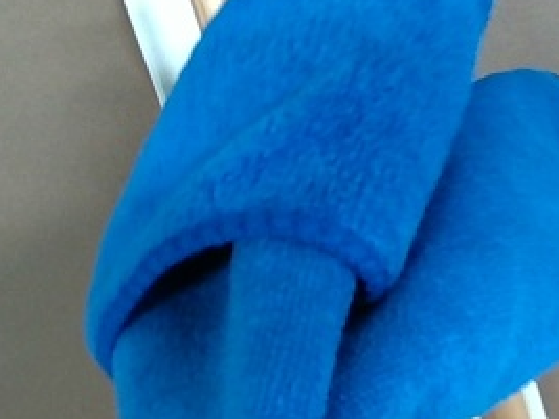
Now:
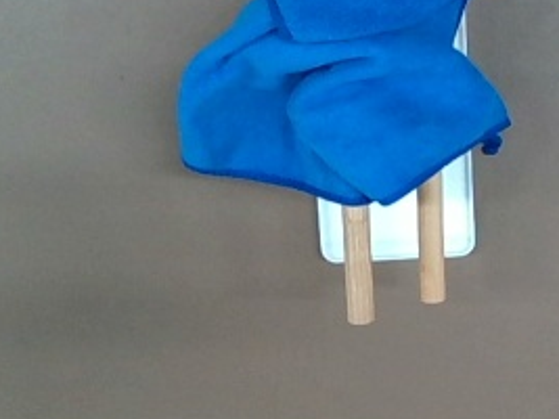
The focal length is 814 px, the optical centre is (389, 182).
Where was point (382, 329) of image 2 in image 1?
out of view
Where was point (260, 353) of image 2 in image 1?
out of view
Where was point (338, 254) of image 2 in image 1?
out of view
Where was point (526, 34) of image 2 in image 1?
hidden
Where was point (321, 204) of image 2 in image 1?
out of view
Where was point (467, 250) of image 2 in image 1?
out of view
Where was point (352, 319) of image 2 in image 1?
out of view
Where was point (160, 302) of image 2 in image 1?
out of view
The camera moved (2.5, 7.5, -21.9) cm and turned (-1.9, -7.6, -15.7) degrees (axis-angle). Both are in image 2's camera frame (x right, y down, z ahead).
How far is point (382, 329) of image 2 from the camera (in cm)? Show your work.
Match in image 1: out of view, so can't triangulate
Depth ≈ 57.2 cm
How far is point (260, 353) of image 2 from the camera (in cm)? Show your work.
Match in image 1: out of view, so can't triangulate
Depth ≈ 57.5 cm
